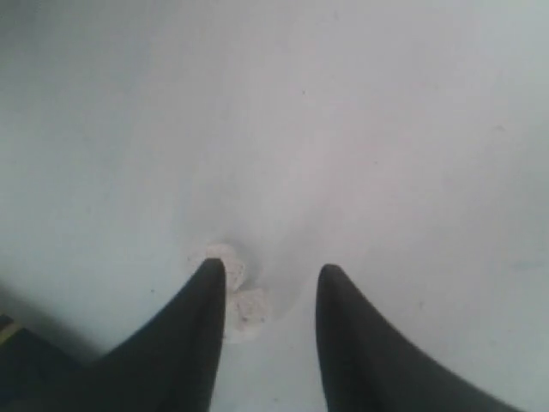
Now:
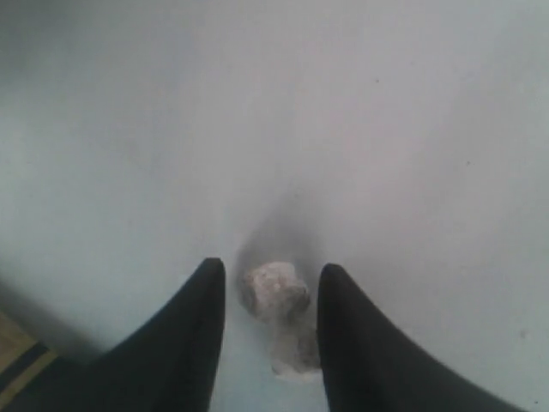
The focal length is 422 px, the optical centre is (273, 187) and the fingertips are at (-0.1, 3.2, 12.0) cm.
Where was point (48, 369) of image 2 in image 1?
[13, 337]
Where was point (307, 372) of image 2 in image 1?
[247, 330]
